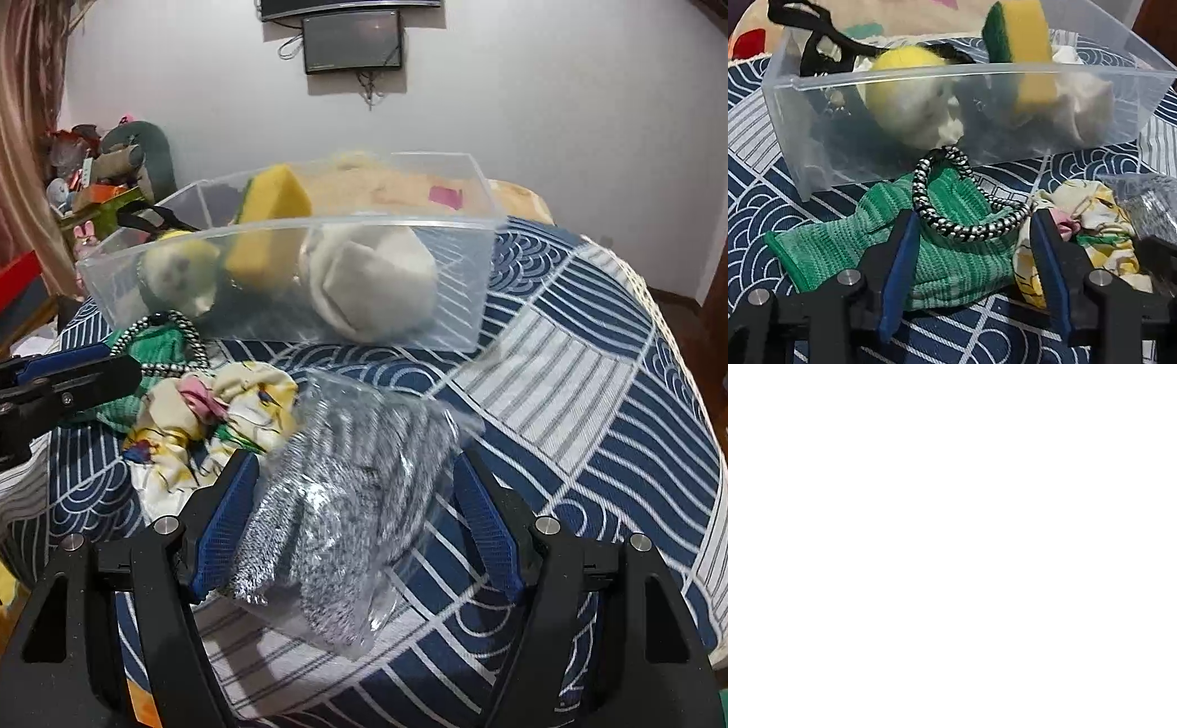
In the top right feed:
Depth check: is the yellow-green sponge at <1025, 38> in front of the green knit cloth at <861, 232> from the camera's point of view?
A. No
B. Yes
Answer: A
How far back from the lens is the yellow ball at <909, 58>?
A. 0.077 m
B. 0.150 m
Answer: B
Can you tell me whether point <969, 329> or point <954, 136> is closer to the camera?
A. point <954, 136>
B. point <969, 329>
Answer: B
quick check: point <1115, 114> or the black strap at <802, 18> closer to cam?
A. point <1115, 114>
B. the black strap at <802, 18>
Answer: B
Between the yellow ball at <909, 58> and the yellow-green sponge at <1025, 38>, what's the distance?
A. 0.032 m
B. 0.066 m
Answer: B
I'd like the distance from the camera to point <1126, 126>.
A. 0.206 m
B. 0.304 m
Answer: A
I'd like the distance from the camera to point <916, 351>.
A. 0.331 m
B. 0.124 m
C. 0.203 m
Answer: B
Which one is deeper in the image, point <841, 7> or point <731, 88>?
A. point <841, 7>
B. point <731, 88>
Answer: A
